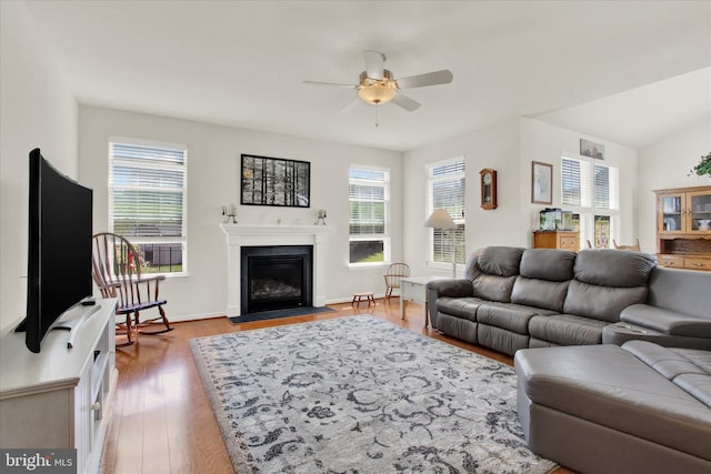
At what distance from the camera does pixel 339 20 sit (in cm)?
253

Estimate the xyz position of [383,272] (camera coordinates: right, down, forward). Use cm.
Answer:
(53, 67, 650)

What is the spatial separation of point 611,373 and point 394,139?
15.1 feet

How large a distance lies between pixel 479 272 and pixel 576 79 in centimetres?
229

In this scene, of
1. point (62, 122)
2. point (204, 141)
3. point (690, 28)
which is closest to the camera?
point (690, 28)

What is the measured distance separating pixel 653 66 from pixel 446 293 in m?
2.96

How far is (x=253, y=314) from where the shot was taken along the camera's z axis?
5055 mm

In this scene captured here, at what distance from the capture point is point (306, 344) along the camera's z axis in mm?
3674

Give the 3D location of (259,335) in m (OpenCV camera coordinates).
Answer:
(-1.11, 1.14, 4.01)

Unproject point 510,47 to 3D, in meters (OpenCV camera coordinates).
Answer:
(1.29, -1.58, 2.89)

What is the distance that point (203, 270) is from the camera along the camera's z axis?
4855 millimetres

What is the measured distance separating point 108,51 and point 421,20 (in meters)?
2.62

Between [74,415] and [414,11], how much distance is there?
9.51 feet

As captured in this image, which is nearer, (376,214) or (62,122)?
(62,122)

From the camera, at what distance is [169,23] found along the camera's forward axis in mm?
2570

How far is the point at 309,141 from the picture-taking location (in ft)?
18.6

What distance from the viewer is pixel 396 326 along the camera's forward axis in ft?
14.4

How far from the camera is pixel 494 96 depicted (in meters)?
3.91

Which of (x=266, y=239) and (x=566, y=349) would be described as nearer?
(x=566, y=349)

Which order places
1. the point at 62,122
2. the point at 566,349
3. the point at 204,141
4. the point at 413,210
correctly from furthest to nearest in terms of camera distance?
the point at 413,210, the point at 204,141, the point at 62,122, the point at 566,349

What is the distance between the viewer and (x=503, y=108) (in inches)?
169

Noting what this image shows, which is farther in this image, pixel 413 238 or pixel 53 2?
pixel 413 238

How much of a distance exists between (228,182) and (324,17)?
3104 millimetres
